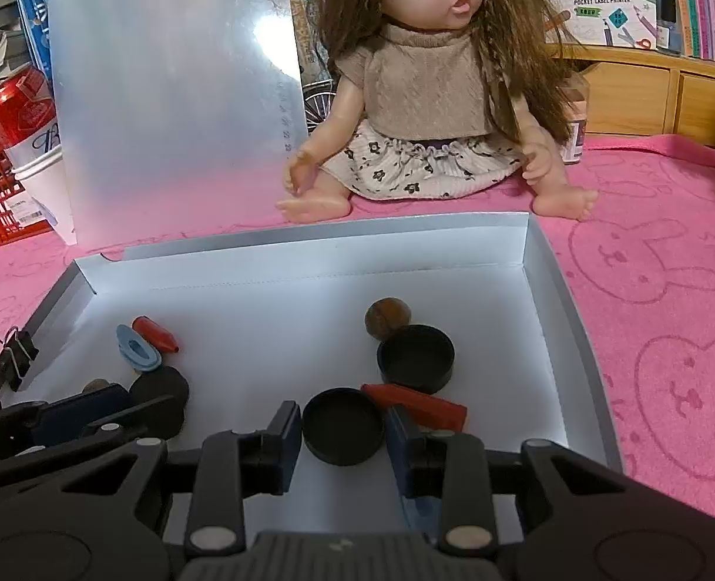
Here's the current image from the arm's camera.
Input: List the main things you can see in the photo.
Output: Doll, white tray, black round caps, red pieces, brown ball, blue clip-like piece, black gripper, pink cloth, wooden drawers
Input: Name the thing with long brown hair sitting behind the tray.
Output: It is a doll.
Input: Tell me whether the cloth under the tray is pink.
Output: Yes, the cloth is pink.
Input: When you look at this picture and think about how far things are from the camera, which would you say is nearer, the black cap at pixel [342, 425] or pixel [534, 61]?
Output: black cap at pixel [342, 425]
